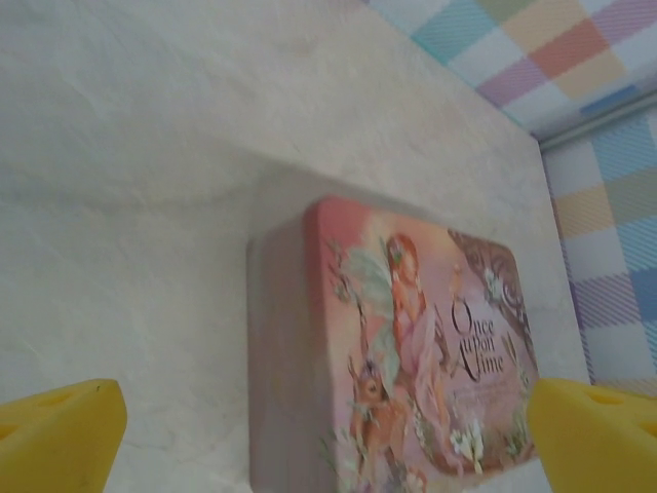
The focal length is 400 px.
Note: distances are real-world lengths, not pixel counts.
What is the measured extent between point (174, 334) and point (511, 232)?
1.711 ft

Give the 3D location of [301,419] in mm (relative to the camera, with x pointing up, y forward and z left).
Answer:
(-92, 216, 11)

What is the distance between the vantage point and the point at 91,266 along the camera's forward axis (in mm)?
224

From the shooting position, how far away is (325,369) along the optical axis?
20.6cm

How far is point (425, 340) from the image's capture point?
263 mm

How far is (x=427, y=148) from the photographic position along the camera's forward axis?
0.503 metres

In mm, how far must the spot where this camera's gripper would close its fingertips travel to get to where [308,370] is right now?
127

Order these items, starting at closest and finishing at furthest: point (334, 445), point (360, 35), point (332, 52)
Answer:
point (334, 445) → point (332, 52) → point (360, 35)

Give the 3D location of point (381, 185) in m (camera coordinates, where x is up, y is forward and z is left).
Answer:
(0.065, 0.419, -0.061)

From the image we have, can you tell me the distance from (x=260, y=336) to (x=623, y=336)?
2.303 ft

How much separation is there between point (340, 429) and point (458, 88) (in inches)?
22.41

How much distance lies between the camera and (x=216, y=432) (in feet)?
0.802

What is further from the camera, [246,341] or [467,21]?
[467,21]

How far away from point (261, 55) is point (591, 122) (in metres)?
0.701

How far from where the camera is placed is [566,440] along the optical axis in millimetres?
80

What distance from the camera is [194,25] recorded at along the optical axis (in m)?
0.316

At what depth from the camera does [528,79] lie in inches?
26.56

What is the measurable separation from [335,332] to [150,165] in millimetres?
162

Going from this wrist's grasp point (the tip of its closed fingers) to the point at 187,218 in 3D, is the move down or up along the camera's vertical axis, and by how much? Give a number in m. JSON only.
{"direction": "up", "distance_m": 0.055}

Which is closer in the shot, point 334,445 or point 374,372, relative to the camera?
point 334,445

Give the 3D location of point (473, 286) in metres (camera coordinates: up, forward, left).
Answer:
(-0.030, 0.319, -0.120)

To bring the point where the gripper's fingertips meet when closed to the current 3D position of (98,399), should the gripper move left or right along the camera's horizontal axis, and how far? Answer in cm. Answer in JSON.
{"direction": "left", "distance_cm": 4.8}

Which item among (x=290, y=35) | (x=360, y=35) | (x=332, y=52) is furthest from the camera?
(x=360, y=35)

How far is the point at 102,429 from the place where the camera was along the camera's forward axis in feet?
0.279

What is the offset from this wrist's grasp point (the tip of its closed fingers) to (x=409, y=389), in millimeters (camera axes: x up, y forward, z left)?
(-50, 147, -51)

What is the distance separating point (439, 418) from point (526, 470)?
0.298 meters

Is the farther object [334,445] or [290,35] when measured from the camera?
[290,35]
